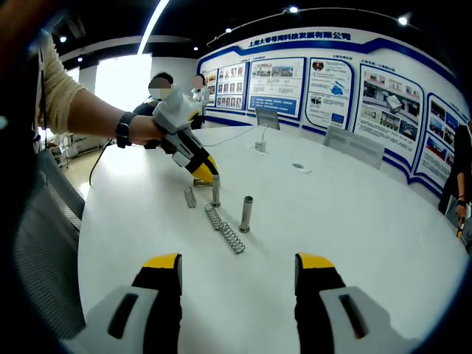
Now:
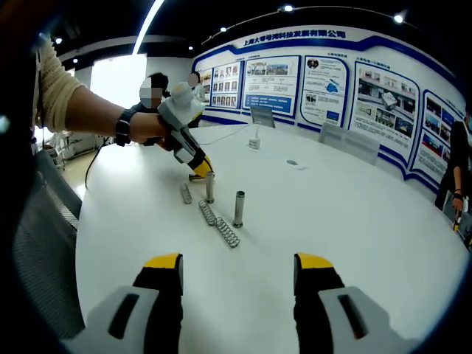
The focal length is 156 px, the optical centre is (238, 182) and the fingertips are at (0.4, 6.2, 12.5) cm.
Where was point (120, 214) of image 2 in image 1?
[124, 216]
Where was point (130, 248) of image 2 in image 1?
[133, 250]
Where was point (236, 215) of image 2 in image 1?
[243, 220]
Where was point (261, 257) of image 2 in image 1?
[267, 262]
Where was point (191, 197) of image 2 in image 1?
[196, 201]
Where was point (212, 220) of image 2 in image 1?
[218, 224]
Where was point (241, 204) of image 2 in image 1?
[249, 209]
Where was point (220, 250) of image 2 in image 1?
[225, 255]
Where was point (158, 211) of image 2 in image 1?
[163, 214]
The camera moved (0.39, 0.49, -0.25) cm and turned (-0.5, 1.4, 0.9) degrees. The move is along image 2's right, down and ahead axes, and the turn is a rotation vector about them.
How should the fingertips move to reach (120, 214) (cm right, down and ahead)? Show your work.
In image 1: (124, 216)
Lens distortion: too large to triangulate
Depth by eye ≈ 21.2 cm
Right of the camera ≈ -20.8 cm
Down from the camera ≈ 5.6 cm
Offset = (right, down, depth) - fingertips = (-20.8, 5.6, 21.2) - (0.4, 6.2, 12.5) = (-21.2, -0.6, 8.7) cm
If I closed now, would that point be between the fingertips? no
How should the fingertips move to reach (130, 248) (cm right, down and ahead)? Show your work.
In image 1: (133, 250)
Lens distortion: too large to triangulate
Depth by eye ≈ 16.0 cm
Right of the camera ≈ -14.8 cm
Down from the camera ≈ 8.9 cm
Offset = (right, down, depth) - fingertips = (-14.8, 8.9, 16.0) - (0.4, 6.2, 12.5) = (-15.2, 2.7, 3.5) cm
If I closed now, would that point be between the fingertips? no
